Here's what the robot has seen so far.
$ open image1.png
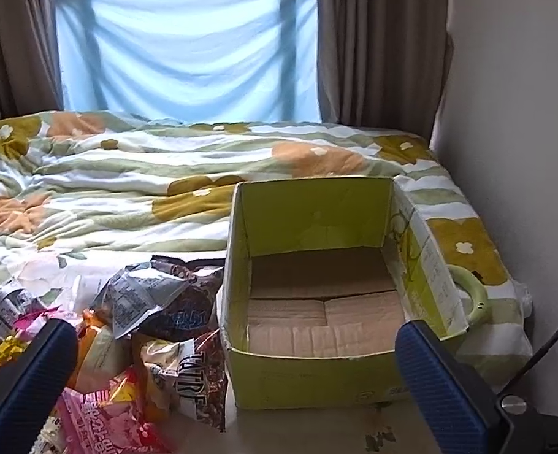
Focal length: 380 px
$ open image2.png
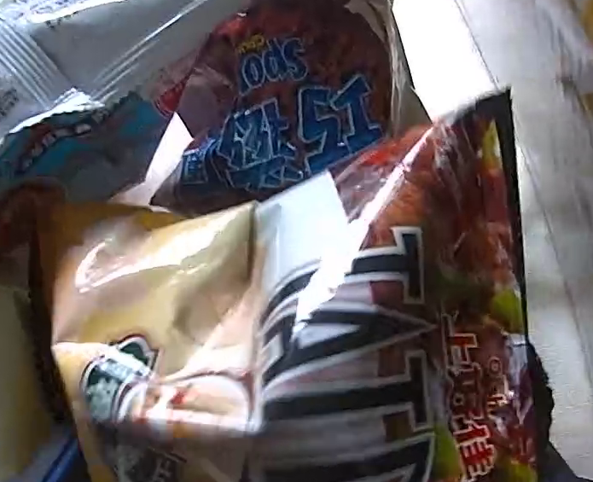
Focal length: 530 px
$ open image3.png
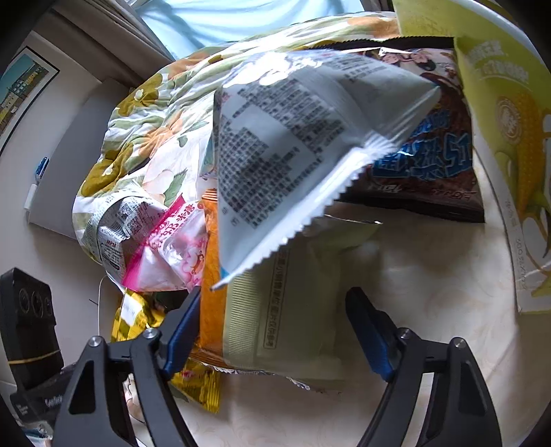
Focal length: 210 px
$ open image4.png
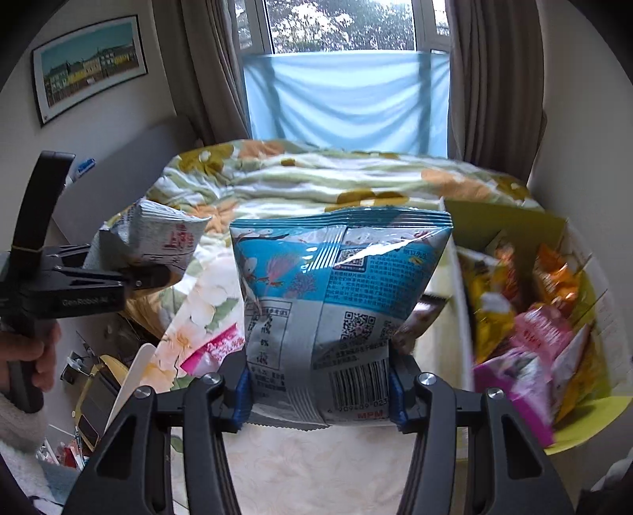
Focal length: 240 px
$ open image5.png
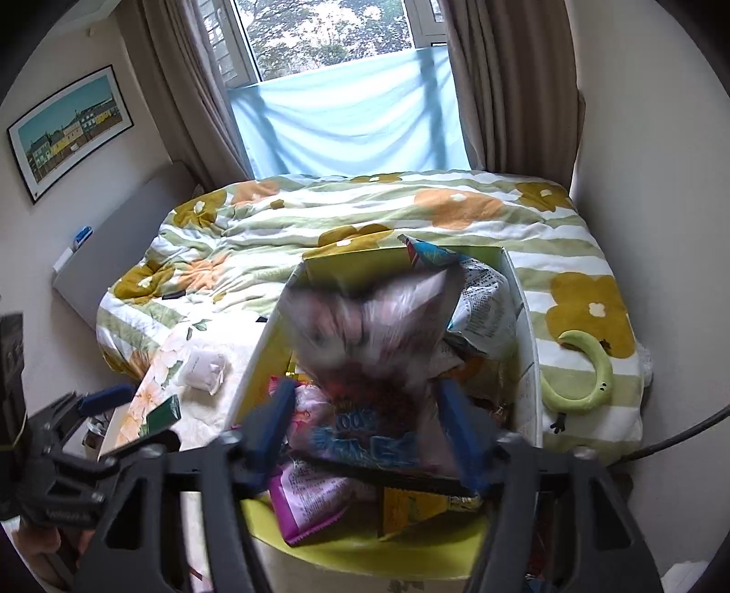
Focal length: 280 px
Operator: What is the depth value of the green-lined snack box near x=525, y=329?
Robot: 0.209 meters.
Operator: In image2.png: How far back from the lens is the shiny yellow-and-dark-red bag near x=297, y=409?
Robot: 0.064 meters.
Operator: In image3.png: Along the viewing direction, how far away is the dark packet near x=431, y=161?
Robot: 0.080 meters.
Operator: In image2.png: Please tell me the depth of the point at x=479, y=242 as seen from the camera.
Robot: 0.080 meters.
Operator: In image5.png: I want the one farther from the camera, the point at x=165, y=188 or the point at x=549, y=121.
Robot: The point at x=165, y=188.
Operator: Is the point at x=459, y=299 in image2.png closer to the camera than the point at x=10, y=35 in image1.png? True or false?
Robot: True.
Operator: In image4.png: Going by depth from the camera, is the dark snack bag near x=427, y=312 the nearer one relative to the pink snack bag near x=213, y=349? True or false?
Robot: True.
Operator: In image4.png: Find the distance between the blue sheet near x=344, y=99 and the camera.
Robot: 1.181 meters.
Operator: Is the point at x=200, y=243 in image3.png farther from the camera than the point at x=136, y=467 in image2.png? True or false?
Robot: True.
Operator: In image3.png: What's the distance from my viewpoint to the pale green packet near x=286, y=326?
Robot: 0.080 meters.
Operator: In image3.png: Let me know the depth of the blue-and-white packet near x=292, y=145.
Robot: 0.054 meters.
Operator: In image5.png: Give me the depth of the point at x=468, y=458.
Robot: 0.075 meters.
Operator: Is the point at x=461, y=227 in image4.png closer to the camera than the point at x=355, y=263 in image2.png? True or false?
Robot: False.
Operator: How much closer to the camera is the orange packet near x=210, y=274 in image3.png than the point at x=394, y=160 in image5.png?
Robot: 1.257 meters.
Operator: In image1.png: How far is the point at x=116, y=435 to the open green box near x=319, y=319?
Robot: 0.305 meters.
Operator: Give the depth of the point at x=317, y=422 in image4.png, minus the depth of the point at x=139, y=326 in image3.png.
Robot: -0.031 meters.
